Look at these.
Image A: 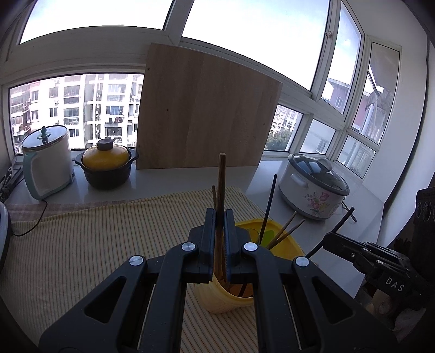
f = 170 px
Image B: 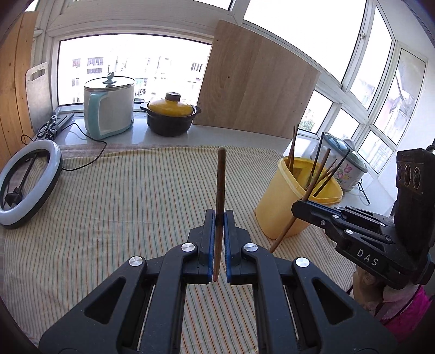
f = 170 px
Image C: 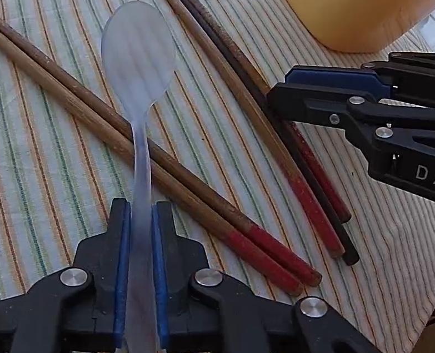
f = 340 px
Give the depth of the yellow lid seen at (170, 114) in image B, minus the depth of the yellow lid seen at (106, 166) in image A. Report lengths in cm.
9
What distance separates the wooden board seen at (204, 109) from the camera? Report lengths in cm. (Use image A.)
54
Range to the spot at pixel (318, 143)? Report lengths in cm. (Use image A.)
134
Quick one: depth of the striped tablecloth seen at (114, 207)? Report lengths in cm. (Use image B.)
26
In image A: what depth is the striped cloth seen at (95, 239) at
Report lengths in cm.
26
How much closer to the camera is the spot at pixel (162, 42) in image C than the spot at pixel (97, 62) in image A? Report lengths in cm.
17
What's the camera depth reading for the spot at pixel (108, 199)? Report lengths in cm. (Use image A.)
38
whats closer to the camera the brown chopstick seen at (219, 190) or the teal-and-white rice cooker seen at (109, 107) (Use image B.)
brown chopstick
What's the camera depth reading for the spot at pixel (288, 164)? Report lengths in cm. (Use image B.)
30
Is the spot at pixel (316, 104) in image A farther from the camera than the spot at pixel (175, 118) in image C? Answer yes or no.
Yes
